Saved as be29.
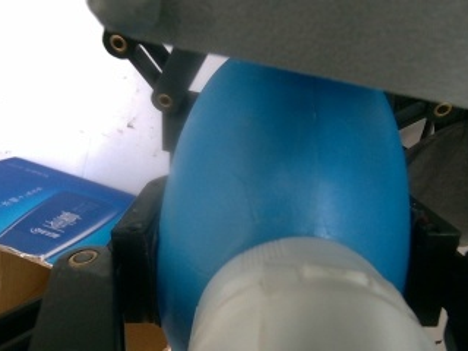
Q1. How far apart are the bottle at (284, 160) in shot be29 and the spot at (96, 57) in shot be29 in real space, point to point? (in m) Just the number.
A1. 0.341

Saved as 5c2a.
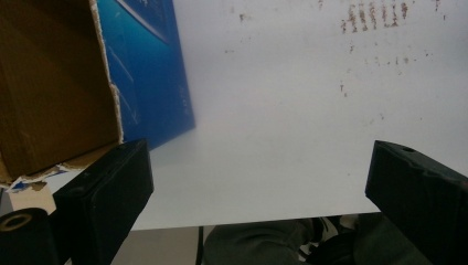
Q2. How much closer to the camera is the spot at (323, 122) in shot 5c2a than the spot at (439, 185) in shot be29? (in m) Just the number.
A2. 0.195

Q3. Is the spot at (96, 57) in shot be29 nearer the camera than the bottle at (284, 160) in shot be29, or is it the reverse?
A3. bottle at (284, 160) in shot be29

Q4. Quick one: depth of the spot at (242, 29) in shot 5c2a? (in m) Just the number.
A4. 0.283

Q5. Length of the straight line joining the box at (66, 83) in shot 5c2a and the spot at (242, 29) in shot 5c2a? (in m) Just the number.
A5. 0.193

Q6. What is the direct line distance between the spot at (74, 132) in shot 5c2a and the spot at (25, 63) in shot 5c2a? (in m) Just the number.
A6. 0.068

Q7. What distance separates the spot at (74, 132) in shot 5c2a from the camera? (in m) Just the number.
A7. 0.227

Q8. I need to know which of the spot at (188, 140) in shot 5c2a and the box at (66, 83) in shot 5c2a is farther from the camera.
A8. spot at (188, 140) in shot 5c2a

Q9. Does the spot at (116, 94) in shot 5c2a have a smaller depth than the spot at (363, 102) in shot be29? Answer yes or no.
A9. no

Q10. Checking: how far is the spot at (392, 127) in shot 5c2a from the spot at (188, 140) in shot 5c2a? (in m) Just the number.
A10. 0.253

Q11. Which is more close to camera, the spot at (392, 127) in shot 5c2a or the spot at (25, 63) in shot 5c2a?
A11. spot at (25, 63) in shot 5c2a

